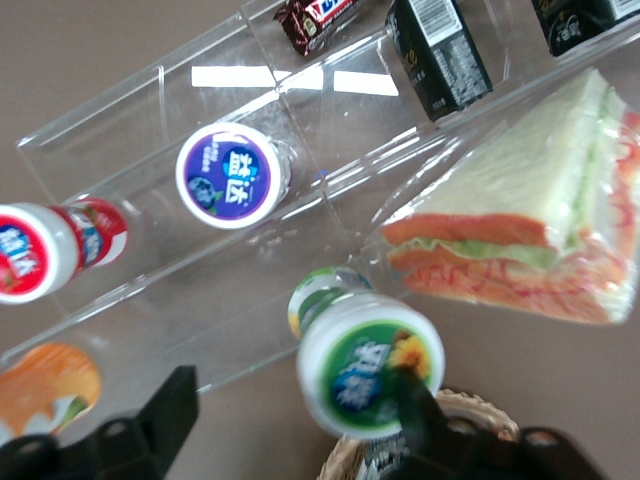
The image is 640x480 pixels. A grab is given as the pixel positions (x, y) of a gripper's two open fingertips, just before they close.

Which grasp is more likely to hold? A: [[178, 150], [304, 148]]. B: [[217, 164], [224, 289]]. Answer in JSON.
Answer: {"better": "A", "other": "finger_hits_object"}

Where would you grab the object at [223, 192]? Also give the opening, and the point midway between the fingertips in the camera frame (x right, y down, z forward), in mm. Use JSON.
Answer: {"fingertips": [[238, 109], [245, 240]], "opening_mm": 77, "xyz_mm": [-49, -38, 228]}

